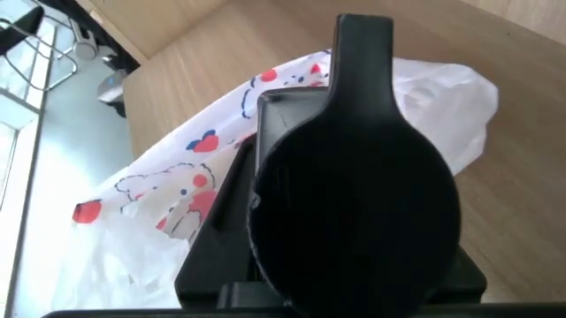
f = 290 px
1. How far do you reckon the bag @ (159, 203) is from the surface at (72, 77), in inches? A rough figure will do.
111 in
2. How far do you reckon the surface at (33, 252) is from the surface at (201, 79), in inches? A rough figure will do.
66 in
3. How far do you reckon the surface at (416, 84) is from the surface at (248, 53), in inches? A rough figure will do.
13 in
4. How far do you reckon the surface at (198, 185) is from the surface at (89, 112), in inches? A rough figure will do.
86 in
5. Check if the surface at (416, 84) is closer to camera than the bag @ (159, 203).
yes
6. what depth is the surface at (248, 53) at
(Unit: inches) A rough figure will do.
19 in
